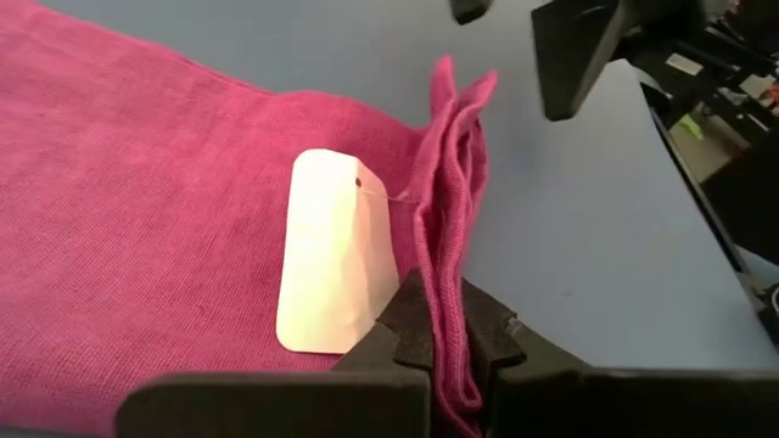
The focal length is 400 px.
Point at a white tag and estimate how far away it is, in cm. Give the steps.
Position in the image: (335, 256)
Opposite edges: (285, 247), (394, 259)
Size in the image = √((394 - 285)² + (259 - 247)²) = 110 px
Physical size ≈ 3.2 cm
Depth = focal length × physical size / size in the image = 400 × 3.2 / 110 = 11.6 cm
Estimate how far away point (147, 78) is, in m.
0.131
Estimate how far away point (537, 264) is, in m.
0.141
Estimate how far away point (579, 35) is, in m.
0.151
